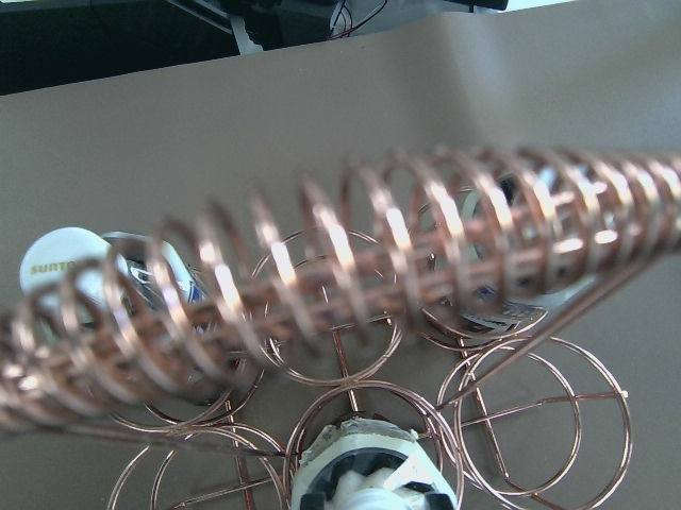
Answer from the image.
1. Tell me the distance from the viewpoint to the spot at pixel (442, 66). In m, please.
Estimated at 0.443 m.
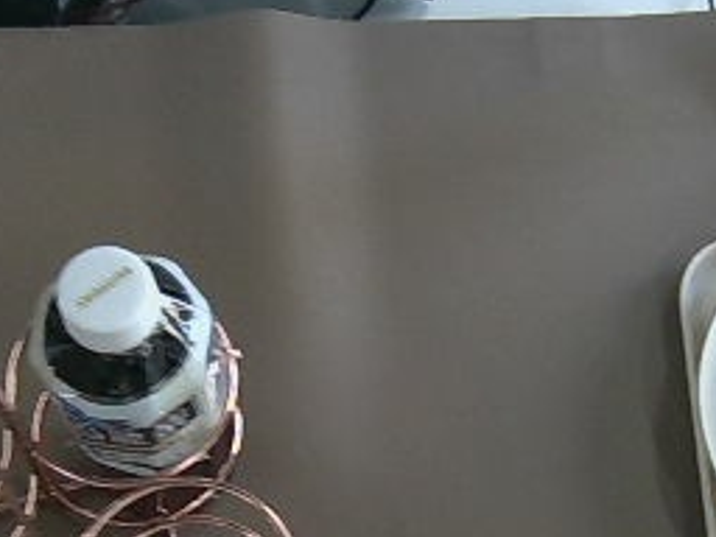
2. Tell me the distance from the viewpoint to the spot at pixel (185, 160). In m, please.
Estimated at 0.681 m.
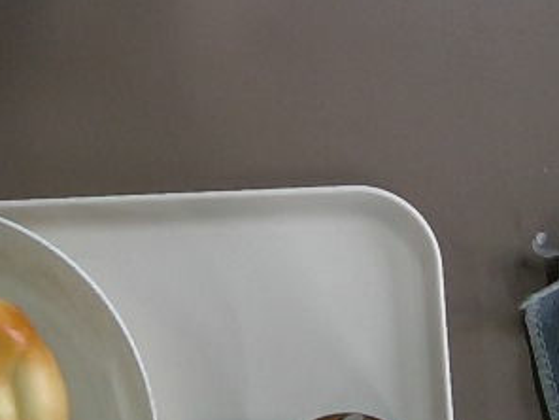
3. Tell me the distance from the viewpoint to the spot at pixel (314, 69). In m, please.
Estimated at 0.376 m.
